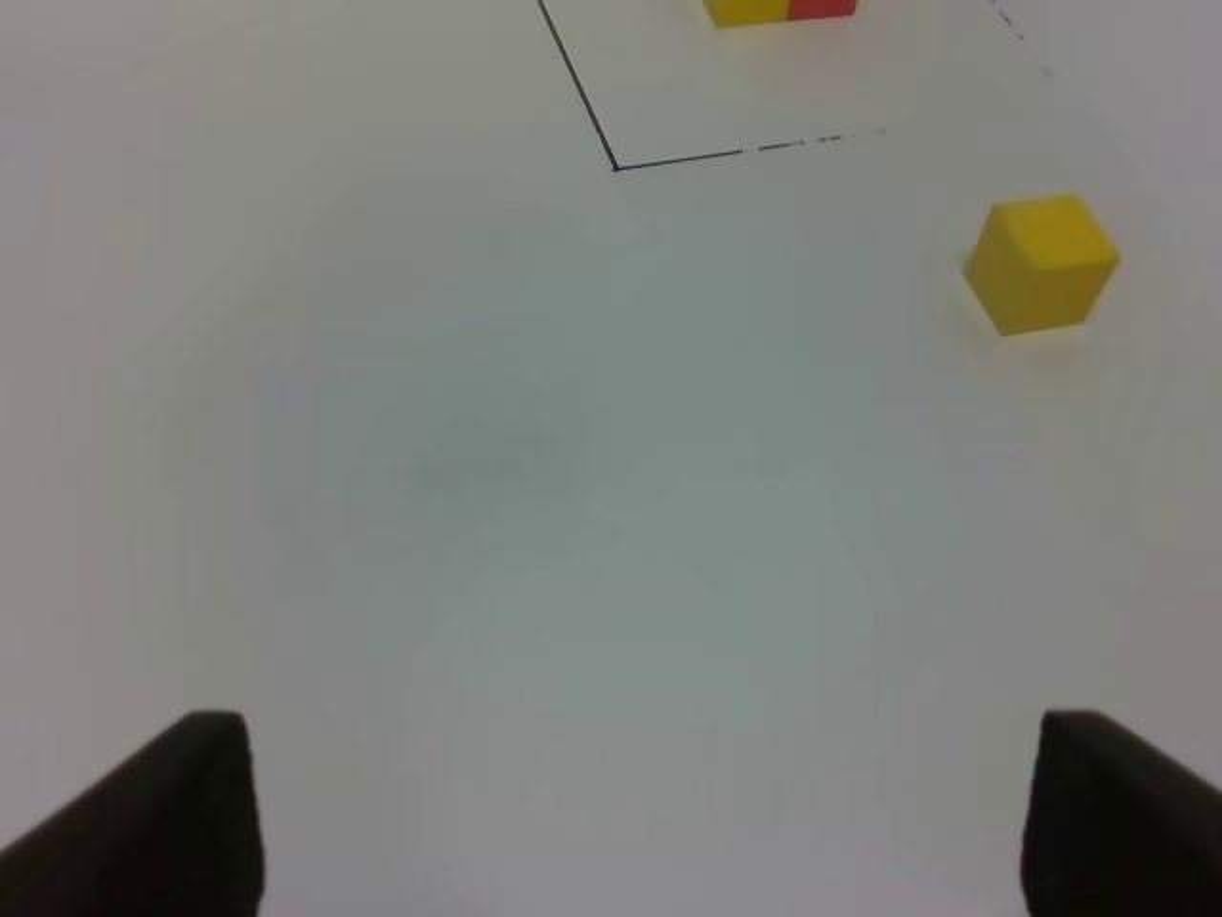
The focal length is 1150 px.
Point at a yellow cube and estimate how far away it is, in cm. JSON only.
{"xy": [1041, 264], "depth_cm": 41.6}
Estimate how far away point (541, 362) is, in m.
0.422
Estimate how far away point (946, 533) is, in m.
0.390
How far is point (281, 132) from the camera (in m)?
0.482
